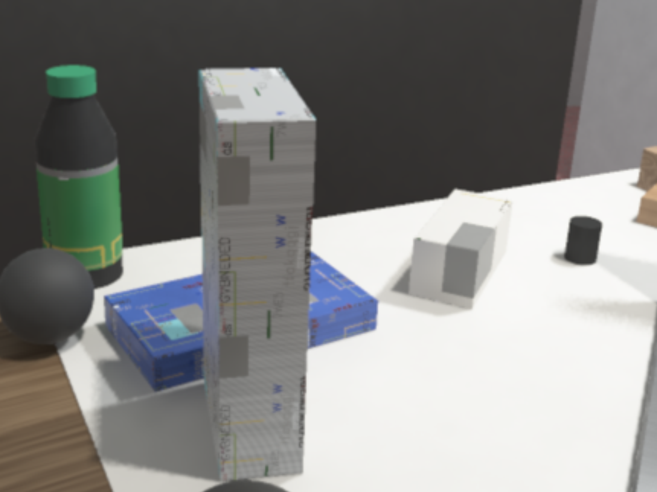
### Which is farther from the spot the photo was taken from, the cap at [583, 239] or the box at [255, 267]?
The cap

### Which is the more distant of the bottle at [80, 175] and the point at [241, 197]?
The bottle at [80, 175]

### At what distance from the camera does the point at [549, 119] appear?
1.262 m

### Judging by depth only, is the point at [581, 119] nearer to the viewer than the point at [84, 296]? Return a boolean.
False

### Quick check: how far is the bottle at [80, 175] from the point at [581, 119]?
2.364 m

